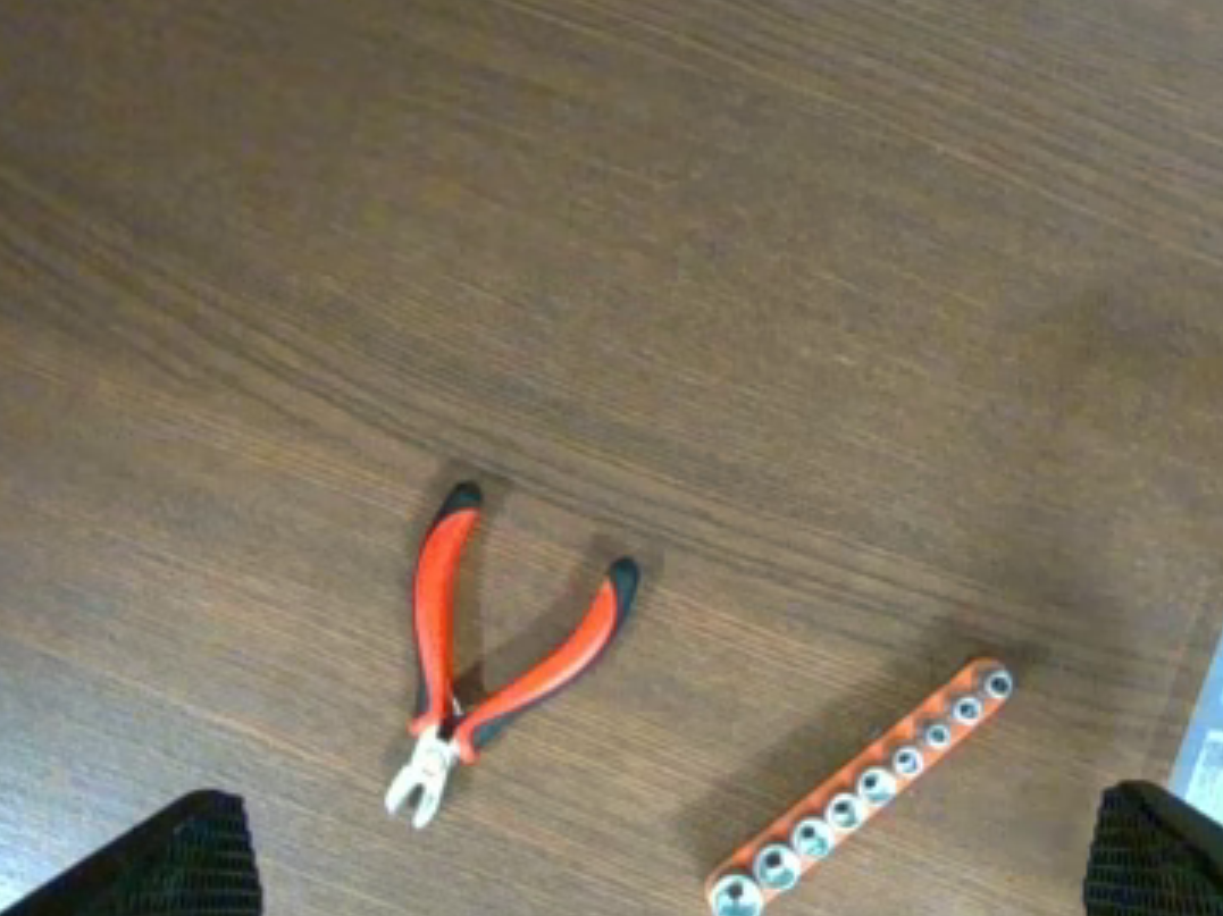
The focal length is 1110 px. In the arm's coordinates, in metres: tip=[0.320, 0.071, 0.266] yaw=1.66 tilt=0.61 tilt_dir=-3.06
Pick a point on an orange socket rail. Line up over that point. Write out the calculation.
Orange socket rail: pixel (901, 757)
Going straight down, the gripper lands at: (669, 681)
Gap right in the picture ≈ 0.076 m
Gap up in the picture ≈ -0.023 m
Picture right, in the arm's axes = (cos(yaw), sin(yaw)) = (cos(1.66), sin(1.66)) = (-0.089, 0.996)
Picture up, in the arm's axes = (-sin(yaw), cos(yaw)) = (-0.996, -0.089)
Move = gap right · picture right + gap up · picture up = 0.076 · (-0.089, 0.996) + (-0.023) · (-0.996, -0.089) = (0.016, 0.078) m
New position = tip + move = (0.320, 0.071) + (0.016, 0.078) = (0.336, 0.149) m
Length of the move = √(0.016² + 0.078²) = 0.080 m
Already lined up (within 0.02 m)? 0.080 ≥ 0.02, so no
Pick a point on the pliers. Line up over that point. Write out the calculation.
Pliers: pixel (454, 730)
Going straight down, the gripper lands at: (669, 681)
Gap right in the picture ≈ -0.070 m
Gap up in the picture ≈ -0.016 m
Picture right, in the arm's axes = (cos(yaw), sin(yaw)) = (cos(1.66), sin(1.66)) = (-0.089, 0.996)
Picture up, in the arm's axes = (-sin(yaw), cos(yaw)) = (-0.996, -0.089)
Move = gap right · picture right + gap up · picture up = -0.070 · (-0.089, 0.996) + (-0.016) · (-0.996, -0.089) = (0.022, -0.068) m
New position = tip + move = (0.320, 0.071) + (0.022, -0.068) = (0.342, 0.003) m
Length of the move = √(0.022² + (-0.068)²) = 0.071 m
Already lined up (within 0.02 m)? 0.071 ≥ 0.02, so no
